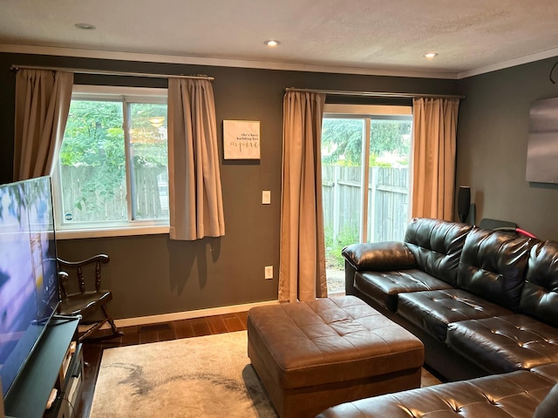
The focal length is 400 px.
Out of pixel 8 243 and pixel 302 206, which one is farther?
pixel 302 206

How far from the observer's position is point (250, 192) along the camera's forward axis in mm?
3820

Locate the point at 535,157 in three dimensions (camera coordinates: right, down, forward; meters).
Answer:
(2.21, -0.45, 3.42)

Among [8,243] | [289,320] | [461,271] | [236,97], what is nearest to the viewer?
[8,243]

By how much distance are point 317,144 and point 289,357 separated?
2.32 metres

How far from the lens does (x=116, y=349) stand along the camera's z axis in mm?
3119

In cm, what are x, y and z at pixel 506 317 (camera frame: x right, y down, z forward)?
(142, 68, 249)

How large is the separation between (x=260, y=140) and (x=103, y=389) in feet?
7.83

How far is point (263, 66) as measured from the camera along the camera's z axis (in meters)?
3.70

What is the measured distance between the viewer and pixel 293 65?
12.4 ft

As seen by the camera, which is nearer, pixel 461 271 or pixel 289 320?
pixel 289 320

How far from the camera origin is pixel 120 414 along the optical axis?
7.59 ft

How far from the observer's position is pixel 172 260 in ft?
12.0

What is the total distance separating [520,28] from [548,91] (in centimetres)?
92

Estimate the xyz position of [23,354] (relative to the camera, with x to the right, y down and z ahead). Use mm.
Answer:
(-1150, 656, 1788)

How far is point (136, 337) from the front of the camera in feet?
11.0

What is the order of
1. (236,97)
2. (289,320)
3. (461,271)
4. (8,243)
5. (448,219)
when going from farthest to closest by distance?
(448,219) > (236,97) > (461,271) > (289,320) > (8,243)

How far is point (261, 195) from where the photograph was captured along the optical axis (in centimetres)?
386

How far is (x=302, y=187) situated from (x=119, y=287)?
6.28 feet

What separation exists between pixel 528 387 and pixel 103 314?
3169mm

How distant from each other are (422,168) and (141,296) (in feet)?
10.1

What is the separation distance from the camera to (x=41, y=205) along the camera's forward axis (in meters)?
2.26

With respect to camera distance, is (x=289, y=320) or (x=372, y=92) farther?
(x=372, y=92)
